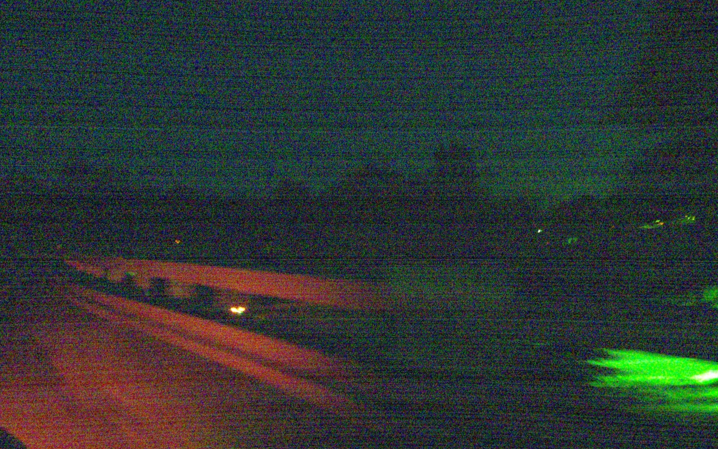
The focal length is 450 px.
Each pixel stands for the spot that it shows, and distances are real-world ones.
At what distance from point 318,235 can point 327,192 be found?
935 centimetres

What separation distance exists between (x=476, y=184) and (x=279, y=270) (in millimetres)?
32063

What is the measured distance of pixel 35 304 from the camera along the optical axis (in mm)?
16228

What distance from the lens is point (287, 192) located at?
71210 mm

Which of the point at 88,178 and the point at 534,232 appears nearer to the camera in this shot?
the point at 534,232

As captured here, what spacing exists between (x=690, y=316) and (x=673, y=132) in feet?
75.9

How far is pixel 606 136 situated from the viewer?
11359 millimetres

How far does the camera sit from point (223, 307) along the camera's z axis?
4.17m

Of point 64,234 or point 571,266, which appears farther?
point 64,234

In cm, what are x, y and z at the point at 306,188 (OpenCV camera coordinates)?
(-837, -576, 7415)

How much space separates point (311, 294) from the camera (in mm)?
56272

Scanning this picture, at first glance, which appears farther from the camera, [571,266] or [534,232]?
[571,266]

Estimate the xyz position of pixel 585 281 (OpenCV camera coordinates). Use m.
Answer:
(4.22, 1.03, 8.20)

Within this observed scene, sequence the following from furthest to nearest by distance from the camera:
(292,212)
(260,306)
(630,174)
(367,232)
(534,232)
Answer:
(292,212), (367,232), (630,174), (534,232), (260,306)

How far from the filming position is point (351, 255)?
55042 mm

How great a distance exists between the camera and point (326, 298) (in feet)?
175

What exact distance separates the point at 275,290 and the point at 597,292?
176 ft

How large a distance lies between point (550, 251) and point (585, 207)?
49046 mm

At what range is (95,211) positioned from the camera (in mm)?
73241

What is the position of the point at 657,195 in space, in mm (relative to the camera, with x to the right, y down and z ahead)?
(7469, -700, 10978)

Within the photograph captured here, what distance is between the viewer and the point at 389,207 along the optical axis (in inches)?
2344

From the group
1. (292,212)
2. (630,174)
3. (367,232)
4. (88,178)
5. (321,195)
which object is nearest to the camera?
(630,174)

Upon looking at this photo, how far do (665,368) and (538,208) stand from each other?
8487 mm
